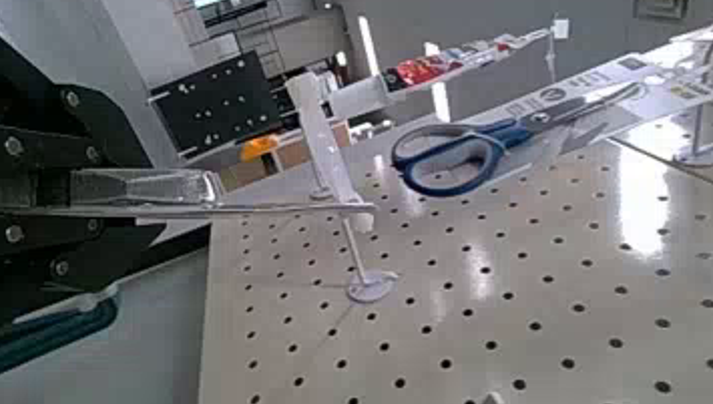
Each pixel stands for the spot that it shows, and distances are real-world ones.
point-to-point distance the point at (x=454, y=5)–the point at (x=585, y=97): 353 cm
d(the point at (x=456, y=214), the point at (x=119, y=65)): 418 cm
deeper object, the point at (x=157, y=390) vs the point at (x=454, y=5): the point at (x=454, y=5)
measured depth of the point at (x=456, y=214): 38 cm
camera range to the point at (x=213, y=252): 44 cm
